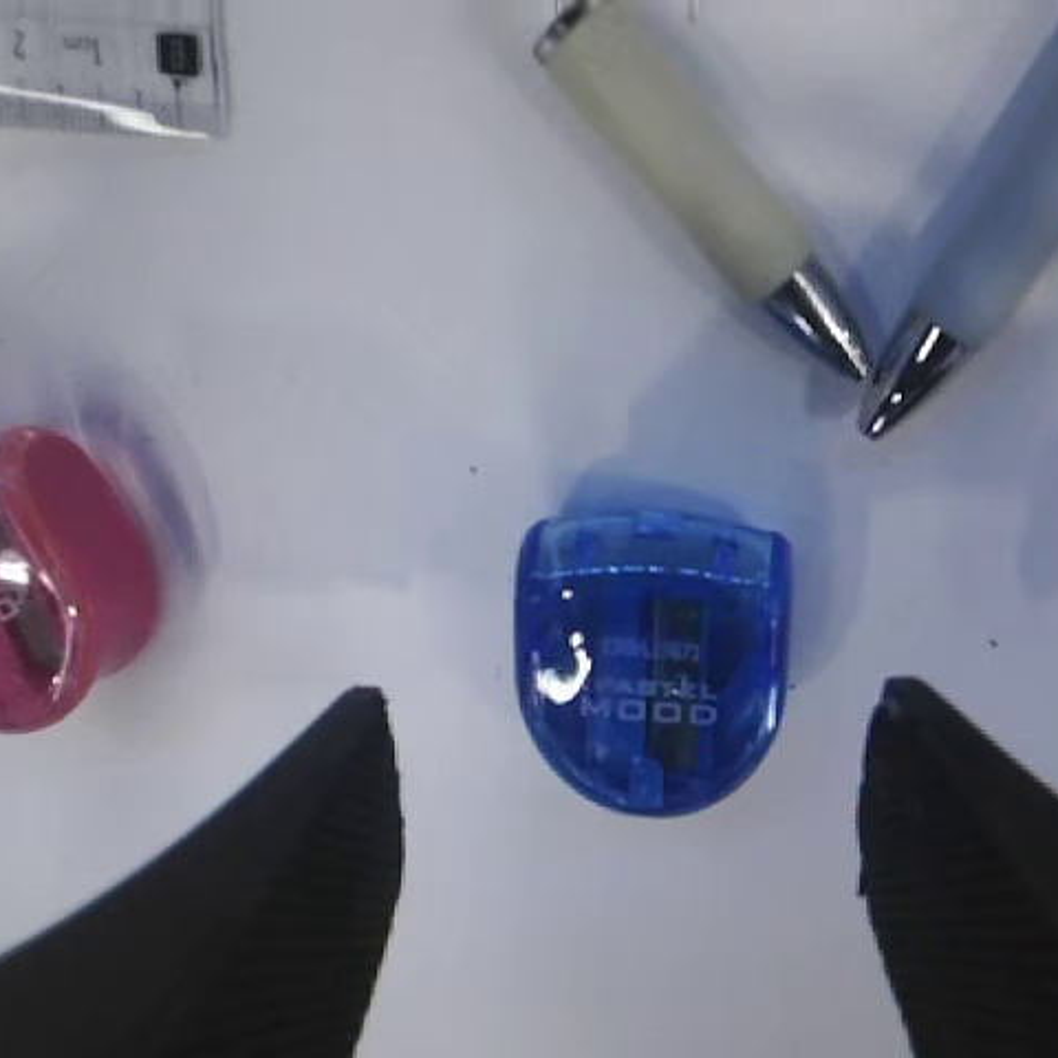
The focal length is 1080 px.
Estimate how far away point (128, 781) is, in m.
0.18
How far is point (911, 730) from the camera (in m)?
0.10
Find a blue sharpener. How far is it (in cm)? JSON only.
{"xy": [653, 660], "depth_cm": 13.9}
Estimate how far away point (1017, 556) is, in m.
0.15
